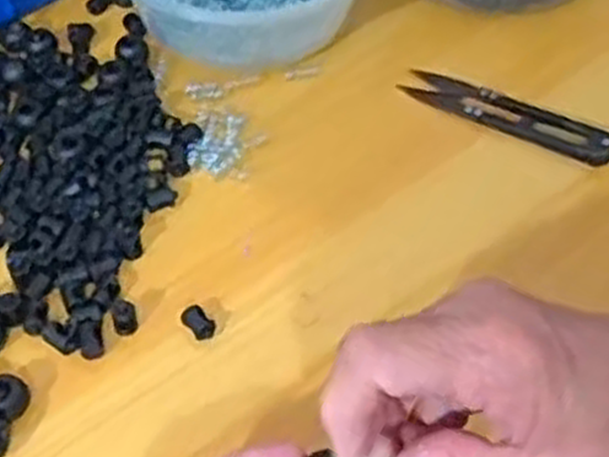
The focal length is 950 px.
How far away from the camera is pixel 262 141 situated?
1.472 feet

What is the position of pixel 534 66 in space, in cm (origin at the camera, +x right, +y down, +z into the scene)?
(11.8, -8.4, 51.3)

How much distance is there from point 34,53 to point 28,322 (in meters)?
0.171

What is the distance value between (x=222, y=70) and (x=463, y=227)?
150 millimetres

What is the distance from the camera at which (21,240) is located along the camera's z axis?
39.8 centimetres

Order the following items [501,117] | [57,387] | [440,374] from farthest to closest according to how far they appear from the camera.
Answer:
[501,117], [57,387], [440,374]

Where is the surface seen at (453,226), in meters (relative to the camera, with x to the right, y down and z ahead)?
(0.063, -0.001, 0.419)

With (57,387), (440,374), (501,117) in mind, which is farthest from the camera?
(501,117)

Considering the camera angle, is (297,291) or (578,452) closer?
(578,452)

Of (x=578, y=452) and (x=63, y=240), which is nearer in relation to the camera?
(x=578, y=452)

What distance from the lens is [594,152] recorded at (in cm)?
44.3

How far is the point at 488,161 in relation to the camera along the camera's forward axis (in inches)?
17.47

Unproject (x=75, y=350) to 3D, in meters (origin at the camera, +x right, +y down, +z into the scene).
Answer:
(-0.091, 0.049, 0.368)

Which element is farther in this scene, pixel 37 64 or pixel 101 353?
pixel 37 64

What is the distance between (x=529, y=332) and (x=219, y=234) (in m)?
0.184

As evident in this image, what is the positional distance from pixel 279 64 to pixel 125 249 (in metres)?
0.141

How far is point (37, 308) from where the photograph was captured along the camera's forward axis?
0.376 metres

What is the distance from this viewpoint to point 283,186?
43.2 cm

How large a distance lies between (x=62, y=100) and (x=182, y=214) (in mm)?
95

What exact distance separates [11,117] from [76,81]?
1.56 inches

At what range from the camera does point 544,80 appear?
0.505 m

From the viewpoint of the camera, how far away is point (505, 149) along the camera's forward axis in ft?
1.478

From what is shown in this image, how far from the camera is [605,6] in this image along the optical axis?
54.4 cm
